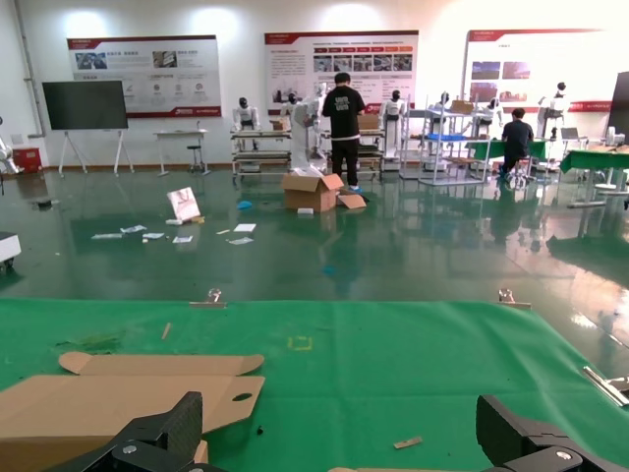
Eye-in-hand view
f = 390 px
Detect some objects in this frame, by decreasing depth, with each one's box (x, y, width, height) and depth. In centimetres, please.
- black stool: [187, 145, 22, 30]; 750.8 cm
- white small table: [154, 129, 56, 47]; 724.7 cm
- white humanoid robot: [233, 97, 28, 54]; 723.8 cm
- wall poster board: [265, 30, 154, 84]; 712.9 cm
- white humanoid robot: [379, 89, 27, 69]; 693.5 cm
- wall poster board: [67, 35, 154, 83]; 682.2 cm
- wall poster board: [463, 30, 166, 82]; 671.8 cm
- black television screen: [42, 81, 86, 50]; 665.8 cm
- red box: [13, 148, 28, 25]; 662.8 cm
- white humanoid robot: [462, 97, 41, 42]; 654.1 cm
- white humanoid robot: [536, 82, 34, 58]; 652.3 cm
- white humanoid robot: [291, 83, 36, 87]; 589.4 cm
- flattened cardboard box: [282, 174, 62, 38]; 433.6 cm
- open cardboard box: [0, 353, 264, 119]; 41.4 cm

